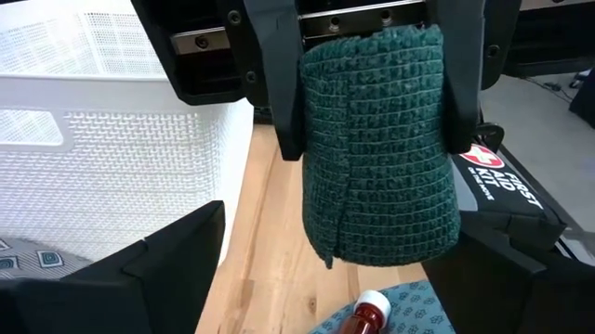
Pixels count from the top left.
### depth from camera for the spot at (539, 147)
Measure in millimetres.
2350

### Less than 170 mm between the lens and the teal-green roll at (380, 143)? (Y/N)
Y

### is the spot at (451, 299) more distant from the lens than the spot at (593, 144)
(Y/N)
N

